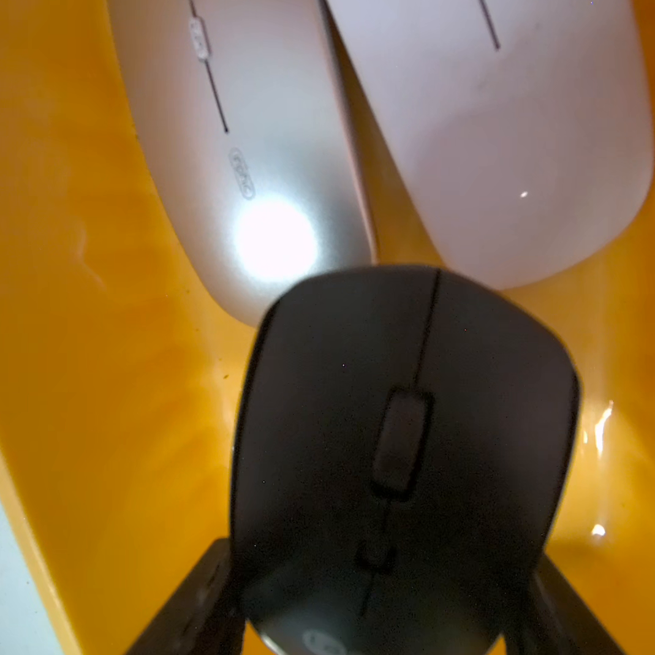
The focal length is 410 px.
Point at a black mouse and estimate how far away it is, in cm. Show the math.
Position in the image: (404, 458)
Edge pixels: (235, 437), (552, 517)
Apparent span = √((552 − 235)² + (517 − 437)²) = 327 px
Actual span ≈ 6.0 cm
Distance = focal length × actual span ÷ apparent span = 410 × 6.0 ÷ 327 = 7.5 cm
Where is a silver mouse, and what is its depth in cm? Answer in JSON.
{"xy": [251, 152], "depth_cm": 10.3}
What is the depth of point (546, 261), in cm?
10.8
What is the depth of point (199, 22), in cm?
9.8
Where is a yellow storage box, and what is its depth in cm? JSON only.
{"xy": [67, 343], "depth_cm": 10.5}
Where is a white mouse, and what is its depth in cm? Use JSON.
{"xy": [500, 120], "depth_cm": 9.7}
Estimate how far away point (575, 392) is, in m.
0.073
